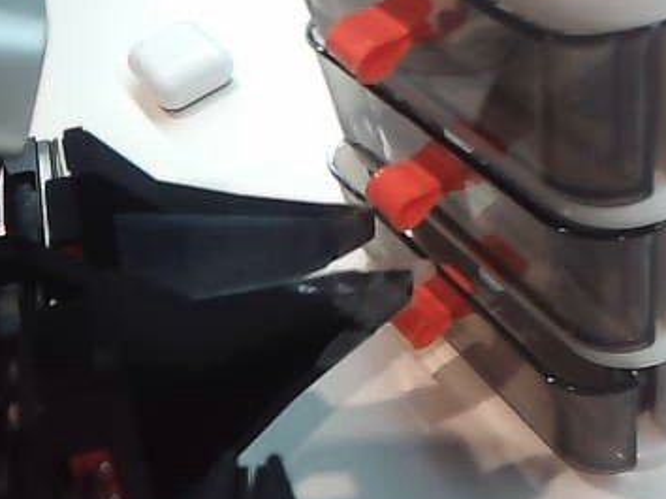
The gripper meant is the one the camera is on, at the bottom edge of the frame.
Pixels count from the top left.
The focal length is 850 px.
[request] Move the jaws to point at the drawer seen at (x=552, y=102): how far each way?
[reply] Right by 1.9 in, up by 0.2 in
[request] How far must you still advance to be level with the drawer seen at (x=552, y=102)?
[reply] 3.4 in
